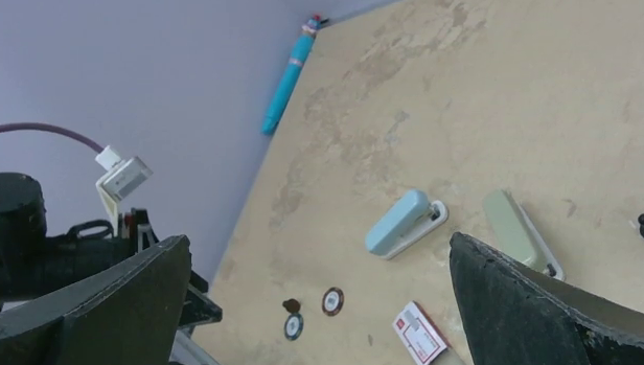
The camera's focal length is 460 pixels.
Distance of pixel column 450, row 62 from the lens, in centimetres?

Around 65.4 cm.

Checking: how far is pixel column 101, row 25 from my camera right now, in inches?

The camera is 31.9 in from pixel column 101, row 25.

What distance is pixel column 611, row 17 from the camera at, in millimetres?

It's 493 mm away.

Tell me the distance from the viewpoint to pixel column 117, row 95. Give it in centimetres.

83.1 cm from the camera.

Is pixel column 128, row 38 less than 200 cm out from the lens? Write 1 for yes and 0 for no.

1

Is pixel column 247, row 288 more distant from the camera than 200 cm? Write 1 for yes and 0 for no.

0

